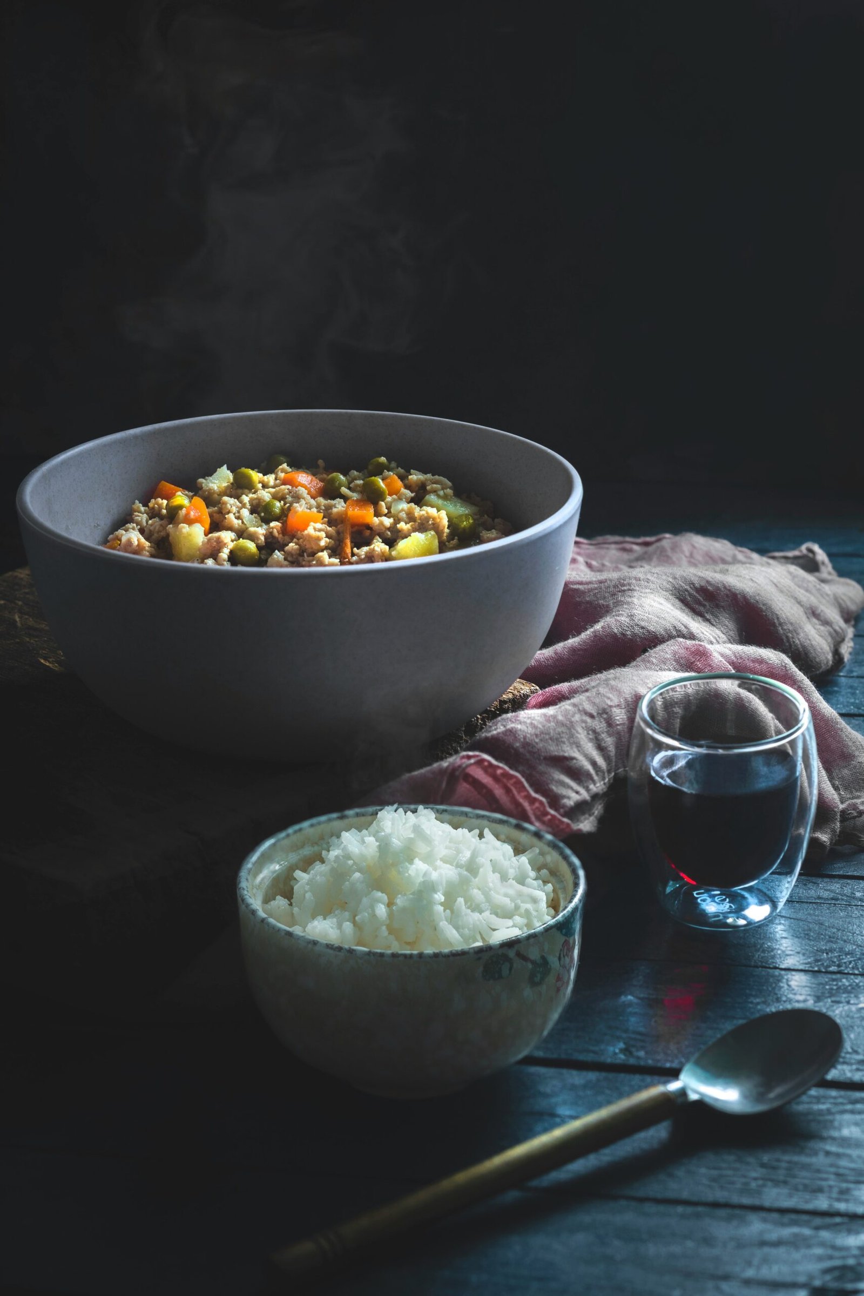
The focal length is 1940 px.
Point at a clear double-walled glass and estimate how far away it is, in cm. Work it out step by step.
Position in the image: (722, 796)
Endpoints: (722, 674), (722, 928)
Apparent size = 928 - 674 = 254 px
Physical size ≈ 9.3 cm
Distance from the camera = focal length × physical size / apparent size = 1940 × 9.3 / 254 = 71.0 cm
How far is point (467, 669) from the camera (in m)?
0.761
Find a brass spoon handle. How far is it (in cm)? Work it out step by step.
Position in the image: (485, 1177)
Endpoints: (278, 1267), (683, 1092)
Apparent size = √((683 - 278)² + (1267 - 1092)²) = 441 px
Physical size ≈ 13.2 cm
Distance from the camera = focal length × physical size / apparent size = 1940 × 13.2 / 441 = 58.1 cm
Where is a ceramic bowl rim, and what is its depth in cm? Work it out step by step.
Position in the image: (288, 572)
Endpoints: (20, 510), (579, 506)
Apparent size = √((579 - 20)² + (510 - 506)²) = 559 px
Physical size ≈ 21.7 cm
Distance from the camera = focal length × physical size / apparent size = 1940 × 21.7 / 559 = 75.3 cm
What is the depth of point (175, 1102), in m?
0.636
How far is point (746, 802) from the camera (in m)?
0.700
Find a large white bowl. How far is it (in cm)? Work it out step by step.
Position in the image: (298, 616)
Endpoints: (38, 588), (562, 585)
Apparent size = √((562 - 38)² + (588 - 585)²) = 524 px
Physical size ≈ 20.2 cm
Distance from the camera = focal length × physical size / apparent size = 1940 × 20.2 / 524 = 74.8 cm
